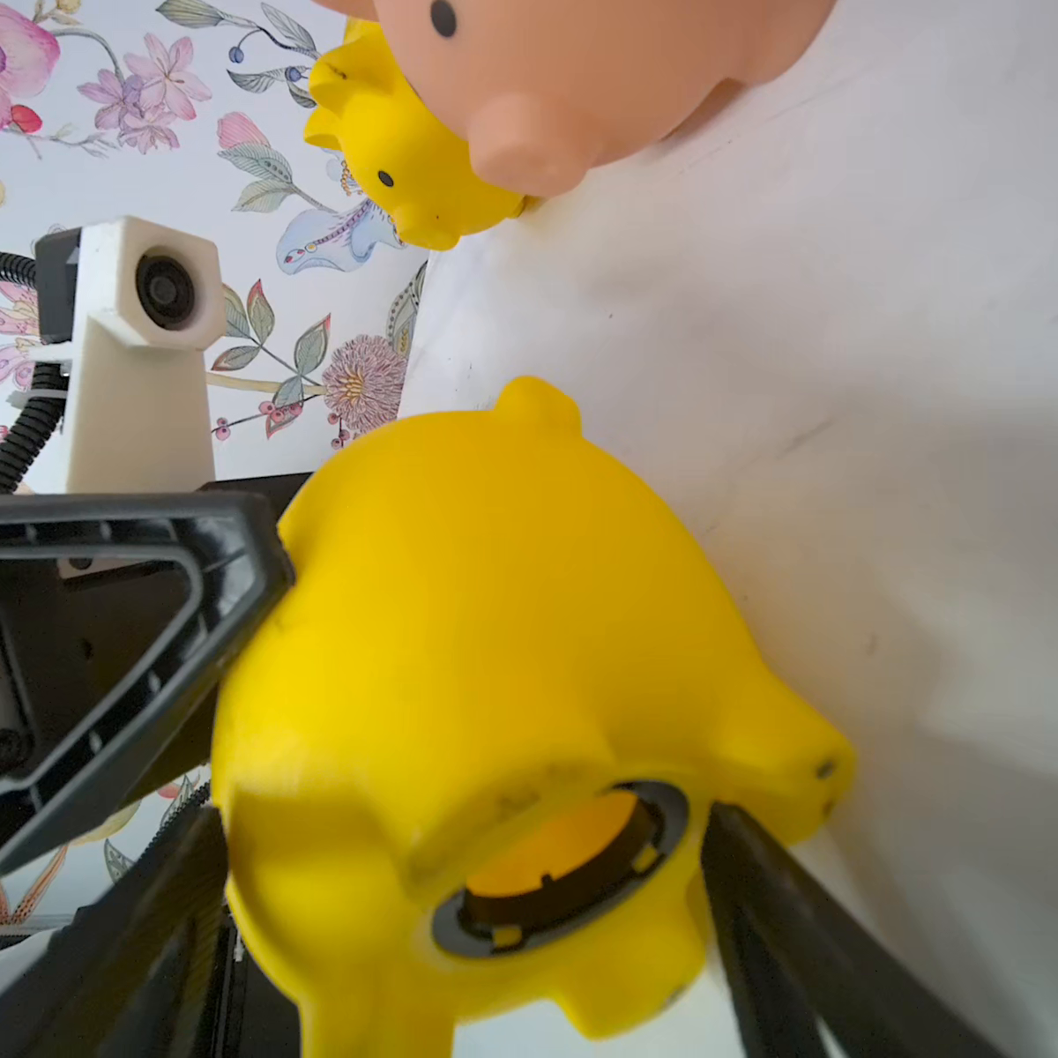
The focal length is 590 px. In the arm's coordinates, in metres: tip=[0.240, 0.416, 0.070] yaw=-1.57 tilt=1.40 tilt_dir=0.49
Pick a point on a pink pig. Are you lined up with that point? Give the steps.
Pink pig: at (559, 82)
Going straight down, the gripper lands at: (463, 845)
Gap right in the image ≈ 0.053 m
Gap up in the image ≈ 0.129 m
Image right, in the arm's axes = (cos(yaw), sin(yaw)) = (cos(-1.57), sin(-1.57)) = (0.001, -1.000)
Image up, in the arm's axes = (-sin(yaw), cos(yaw)) = (1.000, 0.001)
Move = gap right · image right + gap up · image up = 0.053 · (0.001, -1.000) + 0.129 · (1.000, 0.001) = (0.129, -0.053) m
Goal = tip + move = (0.240, 0.416) + (0.129, -0.053) = (0.369, 0.363) m
Length of the move = √(0.129² + (-0.053)²) = 0.139 m
Lined up (within 0.02 m)? 0.139 ≥ 0.02, so no
